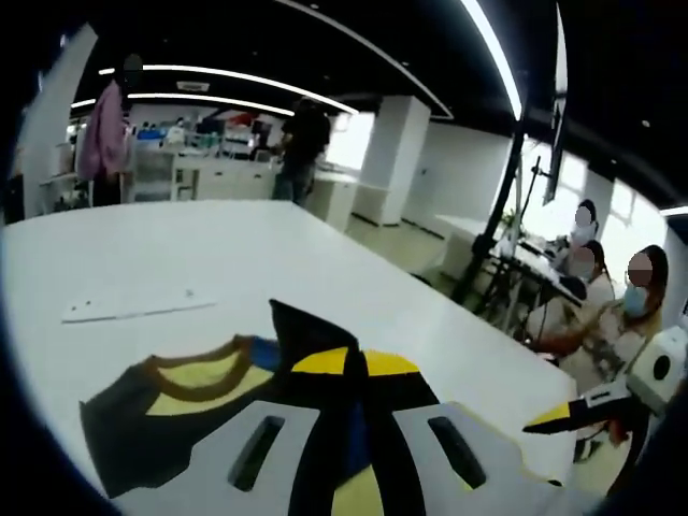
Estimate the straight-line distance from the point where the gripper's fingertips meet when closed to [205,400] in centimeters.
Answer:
16.8

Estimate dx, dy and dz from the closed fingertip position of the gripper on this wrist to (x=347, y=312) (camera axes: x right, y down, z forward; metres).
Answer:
(-0.008, 0.046, 0.237)

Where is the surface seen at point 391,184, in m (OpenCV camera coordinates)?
(0.708, -1.279, 4.118)

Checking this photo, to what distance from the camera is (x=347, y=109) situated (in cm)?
490.4

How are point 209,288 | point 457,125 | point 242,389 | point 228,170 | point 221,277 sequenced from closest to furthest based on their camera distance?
point 242,389 < point 209,288 < point 221,277 < point 228,170 < point 457,125

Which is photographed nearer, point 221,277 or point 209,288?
point 209,288

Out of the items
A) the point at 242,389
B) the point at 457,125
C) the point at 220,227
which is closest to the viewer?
the point at 242,389

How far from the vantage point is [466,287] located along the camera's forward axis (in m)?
0.648

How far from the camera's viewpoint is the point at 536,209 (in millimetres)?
3010

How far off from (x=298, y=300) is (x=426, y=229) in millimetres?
4805

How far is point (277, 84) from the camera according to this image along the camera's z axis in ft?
12.216

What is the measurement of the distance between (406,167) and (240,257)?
4320 millimetres

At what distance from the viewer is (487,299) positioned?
1349 millimetres

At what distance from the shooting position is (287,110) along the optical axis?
5110mm

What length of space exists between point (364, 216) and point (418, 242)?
1.119 meters

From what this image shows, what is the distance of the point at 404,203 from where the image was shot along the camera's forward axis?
14.954ft

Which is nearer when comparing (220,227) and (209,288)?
(209,288)

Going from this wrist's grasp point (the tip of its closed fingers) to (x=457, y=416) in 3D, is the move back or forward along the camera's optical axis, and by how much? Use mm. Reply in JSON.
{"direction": "back", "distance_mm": 74}

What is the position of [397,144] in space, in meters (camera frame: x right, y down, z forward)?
(0.804, -2.012, 3.876)

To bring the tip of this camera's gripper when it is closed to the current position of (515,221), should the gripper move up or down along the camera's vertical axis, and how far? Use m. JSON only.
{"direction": "up", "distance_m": 0.127}

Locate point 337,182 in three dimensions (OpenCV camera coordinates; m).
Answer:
(-0.205, -0.848, 2.664)

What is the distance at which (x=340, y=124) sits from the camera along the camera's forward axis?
16.856ft

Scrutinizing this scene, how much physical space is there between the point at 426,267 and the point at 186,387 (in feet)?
9.771

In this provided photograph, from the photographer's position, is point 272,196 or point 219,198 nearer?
point 219,198

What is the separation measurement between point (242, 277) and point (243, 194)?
193.6cm

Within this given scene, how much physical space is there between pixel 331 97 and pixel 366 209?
10.097ft

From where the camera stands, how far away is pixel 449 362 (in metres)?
0.293
